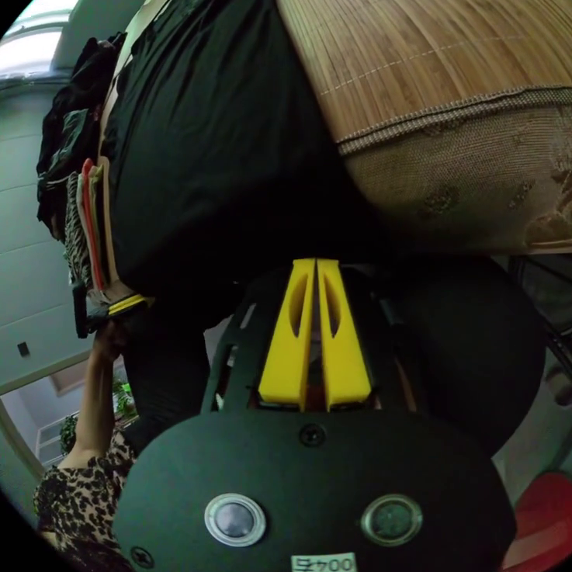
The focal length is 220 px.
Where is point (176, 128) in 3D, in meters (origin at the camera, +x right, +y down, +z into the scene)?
(-0.138, -0.180, 0.199)

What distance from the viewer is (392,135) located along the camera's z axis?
0.288ft

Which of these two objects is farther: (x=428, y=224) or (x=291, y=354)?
(x=428, y=224)

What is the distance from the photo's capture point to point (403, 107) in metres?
0.078

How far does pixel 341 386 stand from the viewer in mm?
61

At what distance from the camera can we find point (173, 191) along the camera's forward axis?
0.714 ft

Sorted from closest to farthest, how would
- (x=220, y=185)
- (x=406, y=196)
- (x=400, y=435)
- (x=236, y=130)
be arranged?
(x=400, y=435) < (x=406, y=196) < (x=236, y=130) < (x=220, y=185)

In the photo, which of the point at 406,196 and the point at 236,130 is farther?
the point at 236,130

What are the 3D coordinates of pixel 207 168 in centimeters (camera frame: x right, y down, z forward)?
(-7.5, -10.5, 17.3)

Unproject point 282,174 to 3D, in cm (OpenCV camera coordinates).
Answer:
(-0.4, -7.2, 12.9)

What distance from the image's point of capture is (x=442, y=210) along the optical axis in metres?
0.117

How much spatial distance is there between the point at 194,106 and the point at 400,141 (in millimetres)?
216

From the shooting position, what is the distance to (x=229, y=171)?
0.157 m

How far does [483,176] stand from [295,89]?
0.438 feet

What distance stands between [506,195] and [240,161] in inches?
7.67

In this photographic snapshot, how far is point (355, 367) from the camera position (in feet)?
0.213

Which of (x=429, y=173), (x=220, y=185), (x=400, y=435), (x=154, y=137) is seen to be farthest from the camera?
(x=154, y=137)

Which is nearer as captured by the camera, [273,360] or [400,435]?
[400,435]

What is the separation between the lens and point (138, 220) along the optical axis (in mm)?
310

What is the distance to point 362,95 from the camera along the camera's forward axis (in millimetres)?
88

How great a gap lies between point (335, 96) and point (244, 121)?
75mm

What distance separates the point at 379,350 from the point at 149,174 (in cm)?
35.4

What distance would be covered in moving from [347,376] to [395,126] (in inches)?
4.75
